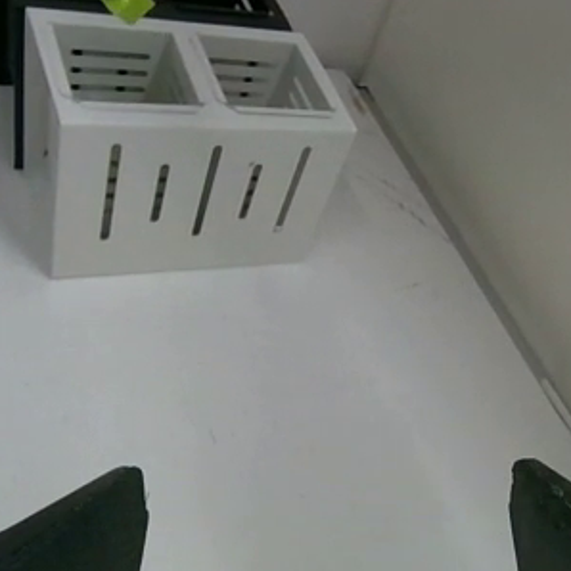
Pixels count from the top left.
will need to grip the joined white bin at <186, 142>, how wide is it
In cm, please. 16.0
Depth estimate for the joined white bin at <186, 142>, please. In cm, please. 45.2
